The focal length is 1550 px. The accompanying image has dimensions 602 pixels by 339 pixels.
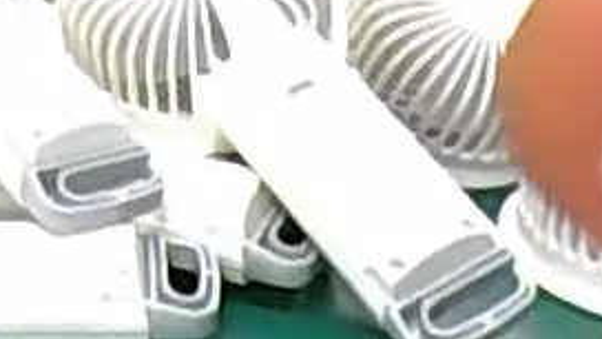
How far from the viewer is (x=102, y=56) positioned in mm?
443

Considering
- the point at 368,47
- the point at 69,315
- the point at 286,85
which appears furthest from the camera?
the point at 368,47

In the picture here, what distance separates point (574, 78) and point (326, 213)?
1.032 feet

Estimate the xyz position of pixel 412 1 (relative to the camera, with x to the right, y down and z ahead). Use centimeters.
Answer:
(3.3, -5.0, 46.7)

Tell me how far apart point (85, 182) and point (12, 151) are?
0.021 m

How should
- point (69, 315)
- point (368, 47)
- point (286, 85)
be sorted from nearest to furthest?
point (69, 315), point (286, 85), point (368, 47)

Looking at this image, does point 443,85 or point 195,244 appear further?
point 443,85

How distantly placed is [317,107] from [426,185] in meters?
0.038

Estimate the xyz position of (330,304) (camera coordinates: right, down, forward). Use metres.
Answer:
(0.008, 0.037, 0.424)

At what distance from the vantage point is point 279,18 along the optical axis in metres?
0.440

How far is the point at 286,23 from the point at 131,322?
10.4 centimetres

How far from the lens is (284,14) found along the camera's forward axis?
1.450 feet

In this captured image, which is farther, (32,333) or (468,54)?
(468,54)

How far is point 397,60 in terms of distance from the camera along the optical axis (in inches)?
18.45

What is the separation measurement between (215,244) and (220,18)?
0.067 metres

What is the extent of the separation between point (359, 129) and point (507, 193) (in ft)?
0.269

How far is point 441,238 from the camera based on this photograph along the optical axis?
40.0 centimetres

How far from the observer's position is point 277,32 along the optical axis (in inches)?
17.23

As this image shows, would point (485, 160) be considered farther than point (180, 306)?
Yes

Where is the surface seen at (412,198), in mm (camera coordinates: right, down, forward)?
(29, 7, 405)

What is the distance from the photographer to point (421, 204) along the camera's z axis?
15.92 inches

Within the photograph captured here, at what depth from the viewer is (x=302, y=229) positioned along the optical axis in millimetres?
418

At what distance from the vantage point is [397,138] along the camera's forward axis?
41.8 cm
